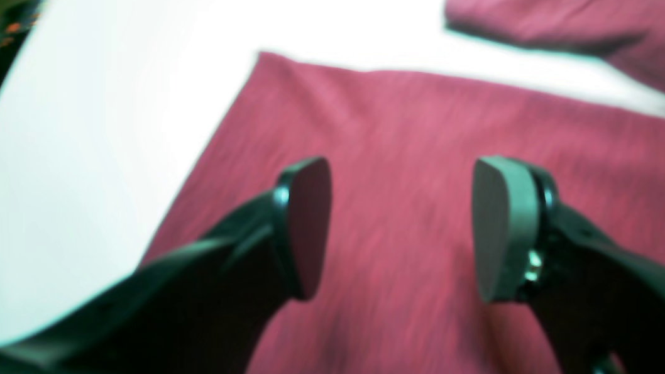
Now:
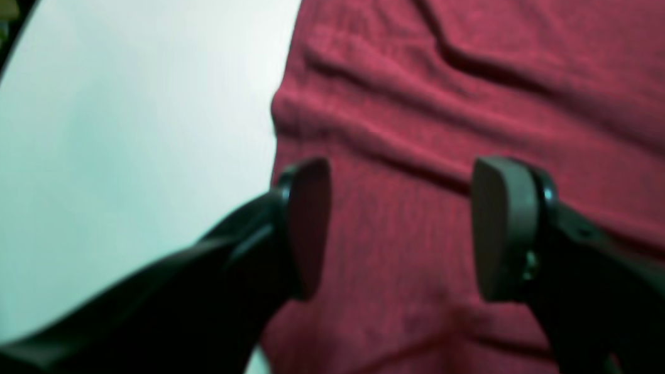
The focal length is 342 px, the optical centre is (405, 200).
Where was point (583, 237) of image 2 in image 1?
on the gripper
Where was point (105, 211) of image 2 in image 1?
out of view
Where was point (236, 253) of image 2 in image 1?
on the gripper
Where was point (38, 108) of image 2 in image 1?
out of view
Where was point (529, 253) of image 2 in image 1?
on the gripper
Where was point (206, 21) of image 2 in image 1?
[70, 259]
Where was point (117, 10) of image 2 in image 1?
out of view
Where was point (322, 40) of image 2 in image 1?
hidden
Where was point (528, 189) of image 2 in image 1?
on the gripper
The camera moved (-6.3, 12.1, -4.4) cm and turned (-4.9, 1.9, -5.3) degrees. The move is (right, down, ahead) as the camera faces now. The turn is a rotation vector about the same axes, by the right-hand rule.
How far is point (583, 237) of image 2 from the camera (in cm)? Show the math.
Same point in image 1: it moves with the camera, so can't triangulate
Estimated depth ~ 7.6 cm
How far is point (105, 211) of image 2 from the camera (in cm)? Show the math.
Same point in image 1: out of view, so can't triangulate
Estimated depth ~ 19.7 cm
